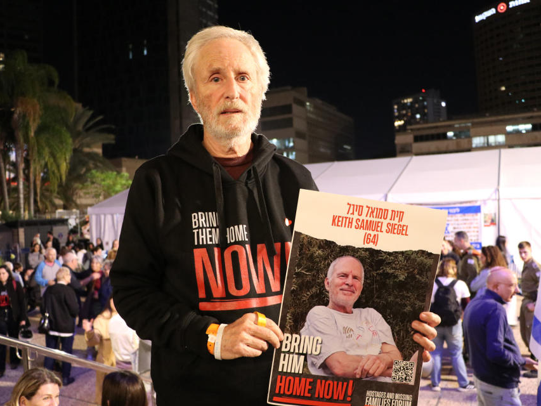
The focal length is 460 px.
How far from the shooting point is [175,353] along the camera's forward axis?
1.37 metres

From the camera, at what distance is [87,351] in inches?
337

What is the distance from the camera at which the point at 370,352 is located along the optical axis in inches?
46.8

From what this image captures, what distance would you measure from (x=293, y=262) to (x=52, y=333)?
285 inches

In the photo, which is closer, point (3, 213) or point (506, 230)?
point (506, 230)

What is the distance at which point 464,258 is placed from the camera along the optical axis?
26.4ft

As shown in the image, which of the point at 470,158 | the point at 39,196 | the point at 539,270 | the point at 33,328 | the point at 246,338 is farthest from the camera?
the point at 39,196

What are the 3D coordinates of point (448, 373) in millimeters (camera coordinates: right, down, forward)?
(2808, 2692, 7141)

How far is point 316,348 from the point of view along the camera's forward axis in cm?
118

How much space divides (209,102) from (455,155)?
13.5m

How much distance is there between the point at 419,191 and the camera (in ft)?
37.2

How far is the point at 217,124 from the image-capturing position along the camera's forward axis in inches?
56.7

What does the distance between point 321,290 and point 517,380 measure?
4168mm

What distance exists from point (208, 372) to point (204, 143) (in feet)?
2.40

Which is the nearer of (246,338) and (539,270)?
(246,338)

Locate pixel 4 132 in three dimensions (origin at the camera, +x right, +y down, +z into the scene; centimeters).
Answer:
(-1375, -365, 2397)

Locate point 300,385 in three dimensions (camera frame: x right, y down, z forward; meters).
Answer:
(0.08, 0.47, 1.18)

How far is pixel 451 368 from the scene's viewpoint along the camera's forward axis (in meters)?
7.37

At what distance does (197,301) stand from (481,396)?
169 inches

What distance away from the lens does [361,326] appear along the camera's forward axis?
3.91 ft

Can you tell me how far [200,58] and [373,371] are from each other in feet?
3.47

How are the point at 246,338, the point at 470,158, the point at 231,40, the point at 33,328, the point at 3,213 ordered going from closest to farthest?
the point at 246,338
the point at 231,40
the point at 33,328
the point at 470,158
the point at 3,213

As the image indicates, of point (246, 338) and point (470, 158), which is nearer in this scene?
point (246, 338)
